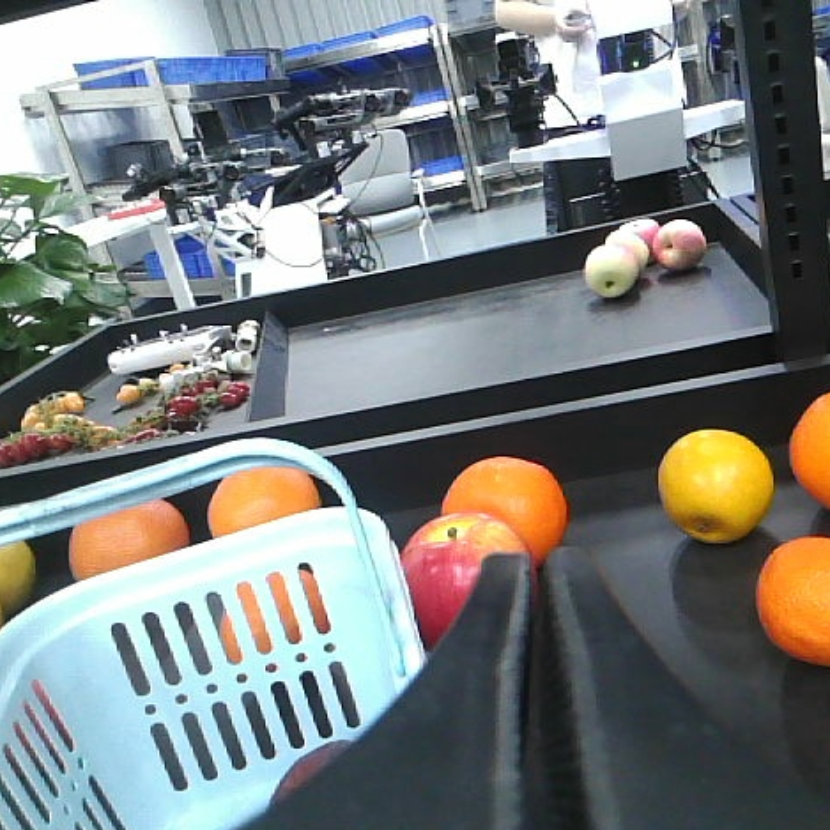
Operator: If the photo were rotated 90 degrees clockwise, which would be further left: the red apple or the lemon?
A: the lemon B: the red apple
Robot: A
Operator: If a marble started at the red apple and rolled straight toward the left edge of the photo, would it cross the photo's centre line?
A: no B: yes
Robot: B
Operator: To slip past the basket seen at [119, 733] without contact, should the gripper travel along the left or right part of the frame?
A: left B: right
Robot: B
Operator: To tow the red apple closer to the centre of the photo, which side of it should the rope be tied to, right or left?
A: right B: left
Robot: B
